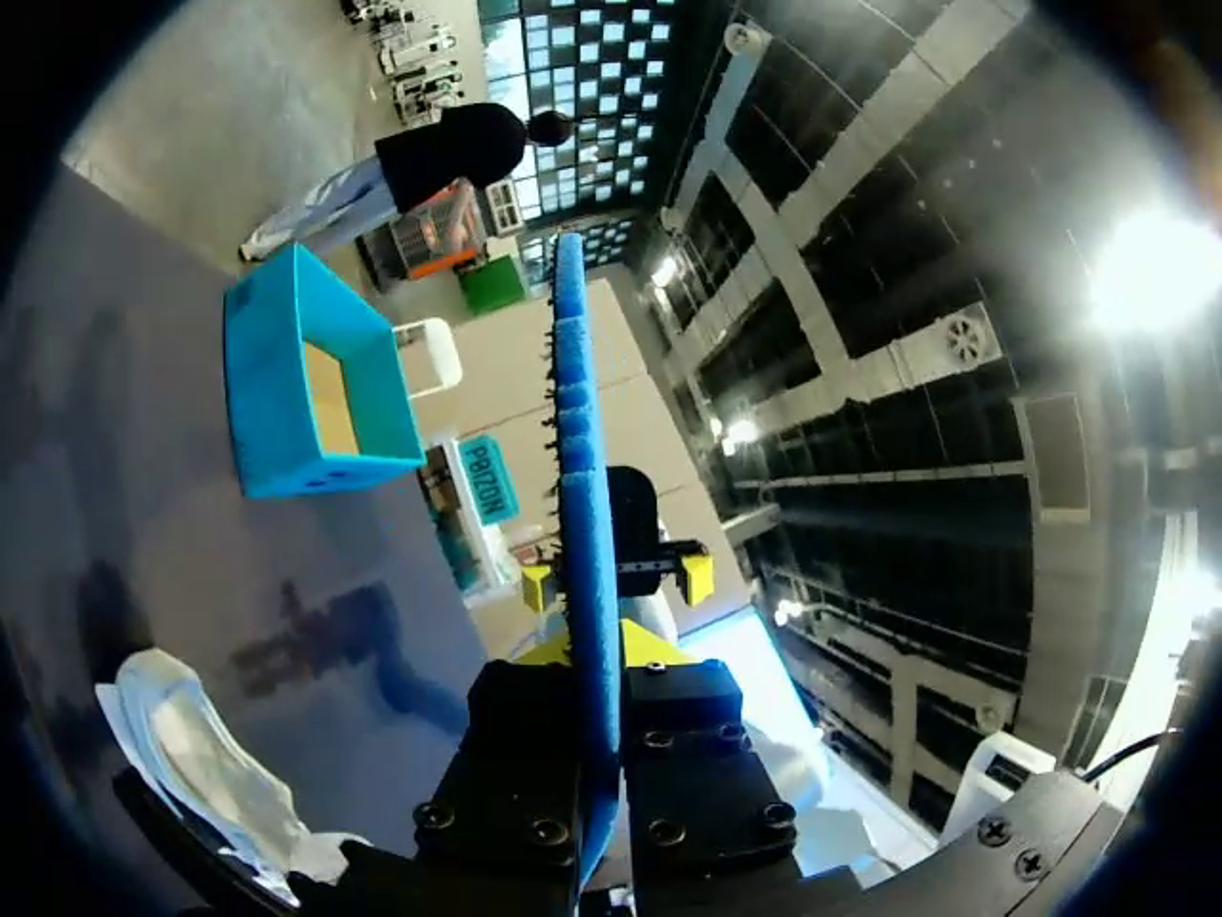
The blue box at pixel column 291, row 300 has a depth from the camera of 337 mm.
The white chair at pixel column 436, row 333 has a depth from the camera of 2040 mm.
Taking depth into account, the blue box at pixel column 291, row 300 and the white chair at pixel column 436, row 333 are 1887 mm apart.
